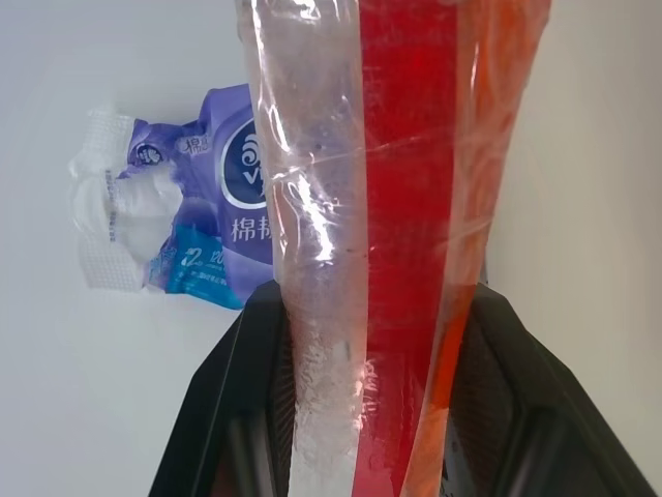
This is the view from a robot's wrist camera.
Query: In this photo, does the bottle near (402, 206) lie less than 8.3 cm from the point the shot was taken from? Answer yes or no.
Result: Yes.
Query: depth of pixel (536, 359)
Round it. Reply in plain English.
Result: It's roughly 6 cm from the lens.
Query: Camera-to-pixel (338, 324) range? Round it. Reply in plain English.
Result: Roughly 7 cm from the viewpoint.
